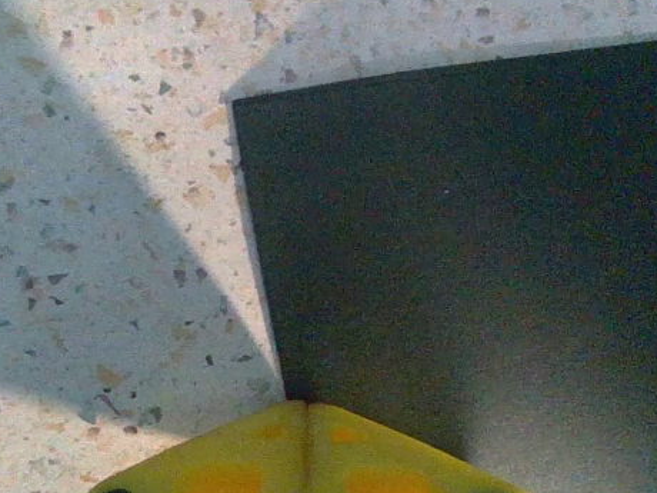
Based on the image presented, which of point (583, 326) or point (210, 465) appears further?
point (583, 326)

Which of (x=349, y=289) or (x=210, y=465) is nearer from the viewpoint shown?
(x=210, y=465)

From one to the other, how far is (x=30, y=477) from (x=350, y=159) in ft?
0.23

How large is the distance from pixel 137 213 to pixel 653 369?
9.7 centimetres

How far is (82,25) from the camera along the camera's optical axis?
0.255 feet

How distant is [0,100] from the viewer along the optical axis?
7.7 centimetres

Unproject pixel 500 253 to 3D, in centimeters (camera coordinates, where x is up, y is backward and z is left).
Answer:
(-0.1, -9.6, -2.9)

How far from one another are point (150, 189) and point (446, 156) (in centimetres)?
4.8

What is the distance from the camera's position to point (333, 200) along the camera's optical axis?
0.09m

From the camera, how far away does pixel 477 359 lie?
99 mm

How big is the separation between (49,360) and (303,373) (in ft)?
0.13

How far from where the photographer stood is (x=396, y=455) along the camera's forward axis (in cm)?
7.4

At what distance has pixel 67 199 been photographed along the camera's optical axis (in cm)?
8.1

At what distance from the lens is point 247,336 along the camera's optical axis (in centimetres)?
9.1

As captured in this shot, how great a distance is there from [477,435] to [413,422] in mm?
13

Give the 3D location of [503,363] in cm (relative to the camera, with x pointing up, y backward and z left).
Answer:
(-2.1, -10.0, -3.1)

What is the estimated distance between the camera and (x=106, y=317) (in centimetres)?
8.5

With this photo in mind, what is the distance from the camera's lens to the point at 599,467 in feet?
0.36

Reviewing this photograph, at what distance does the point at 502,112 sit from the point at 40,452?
0.09 meters

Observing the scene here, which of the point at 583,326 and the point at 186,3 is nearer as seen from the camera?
the point at 186,3

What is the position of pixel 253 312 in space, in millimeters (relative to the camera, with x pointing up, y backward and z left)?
(-11, -90, 12)
